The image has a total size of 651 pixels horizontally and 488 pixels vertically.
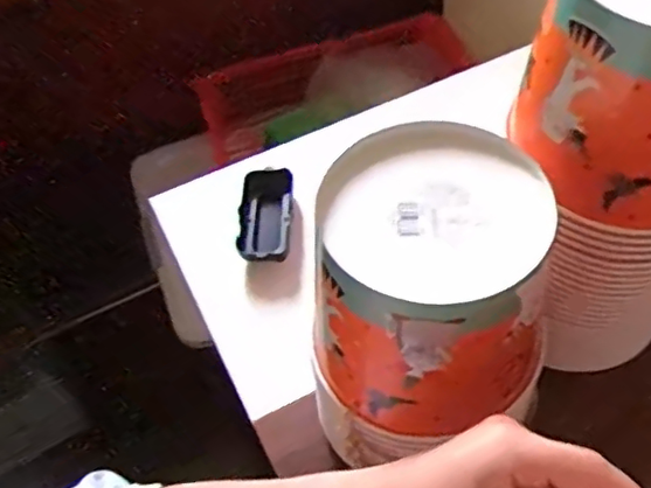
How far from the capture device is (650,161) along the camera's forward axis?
0.38 m

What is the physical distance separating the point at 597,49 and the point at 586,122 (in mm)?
44

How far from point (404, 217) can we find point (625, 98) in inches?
5.25

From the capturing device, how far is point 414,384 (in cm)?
38.6

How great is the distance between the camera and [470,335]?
1.156ft

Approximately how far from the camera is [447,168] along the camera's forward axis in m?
0.40

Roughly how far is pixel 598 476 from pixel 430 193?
0.18 meters

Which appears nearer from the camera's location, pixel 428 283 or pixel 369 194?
pixel 428 283

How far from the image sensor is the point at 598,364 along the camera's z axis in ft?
1.84

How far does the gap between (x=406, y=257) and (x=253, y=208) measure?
349mm

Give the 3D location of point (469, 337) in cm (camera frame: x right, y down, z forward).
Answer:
(7.5, 4.9, 35.3)

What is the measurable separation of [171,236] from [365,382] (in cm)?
34.7

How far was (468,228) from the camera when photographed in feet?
1.22

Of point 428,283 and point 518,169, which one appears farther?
point 518,169

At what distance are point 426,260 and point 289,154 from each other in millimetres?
404

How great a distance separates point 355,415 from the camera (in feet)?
1.44

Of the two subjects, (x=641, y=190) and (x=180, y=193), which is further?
(x=180, y=193)

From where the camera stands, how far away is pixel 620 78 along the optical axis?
0.35 m

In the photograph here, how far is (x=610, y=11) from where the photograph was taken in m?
0.34

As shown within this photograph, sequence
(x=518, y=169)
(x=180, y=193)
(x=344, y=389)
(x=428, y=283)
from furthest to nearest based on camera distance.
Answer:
(x=180, y=193), (x=344, y=389), (x=518, y=169), (x=428, y=283)

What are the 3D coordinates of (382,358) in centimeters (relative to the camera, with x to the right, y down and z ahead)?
(3.2, 6.4, 37.8)

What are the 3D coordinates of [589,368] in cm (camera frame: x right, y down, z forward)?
(22.4, 10.5, 56.7)

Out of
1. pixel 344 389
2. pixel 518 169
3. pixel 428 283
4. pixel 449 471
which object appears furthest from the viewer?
pixel 344 389
